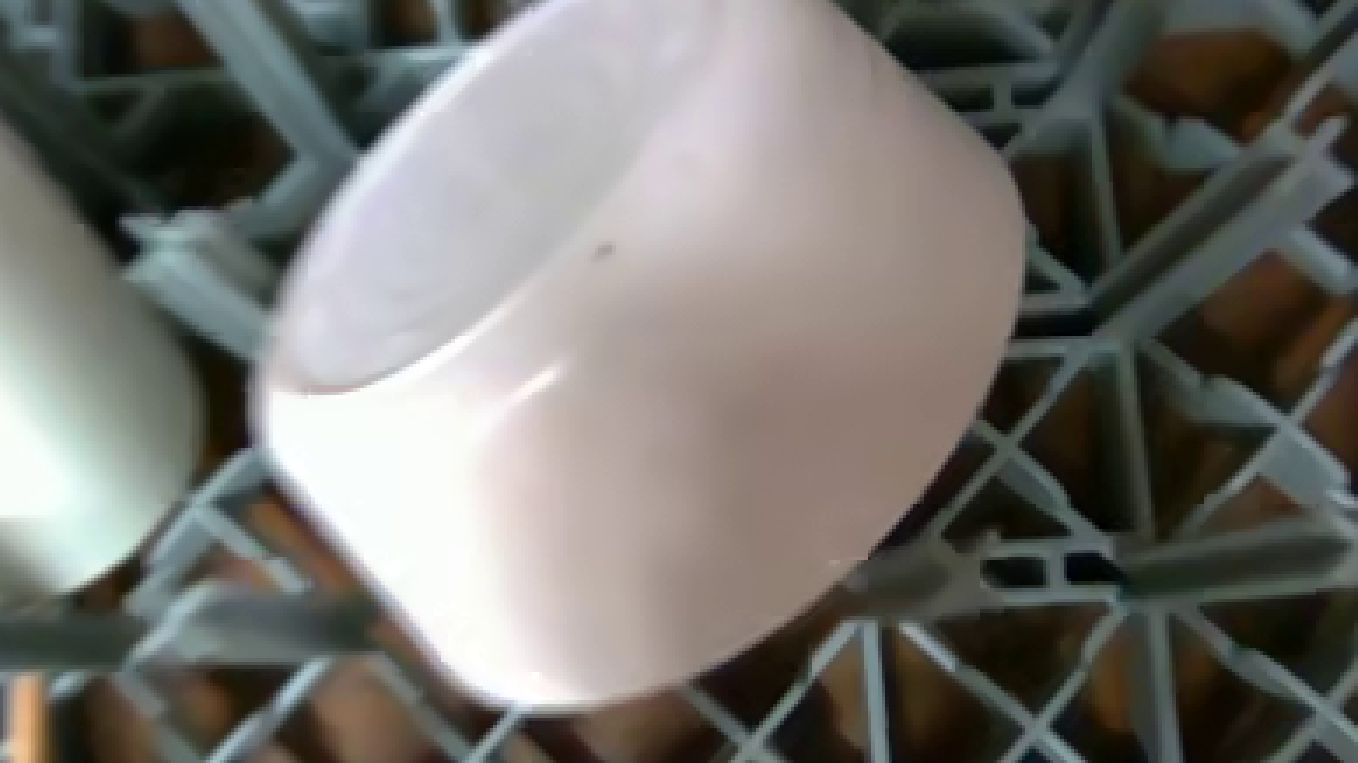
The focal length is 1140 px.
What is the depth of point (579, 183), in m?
0.135
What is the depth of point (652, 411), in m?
0.131
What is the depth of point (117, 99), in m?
0.247
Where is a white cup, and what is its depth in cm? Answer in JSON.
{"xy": [656, 278], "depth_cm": 12.8}
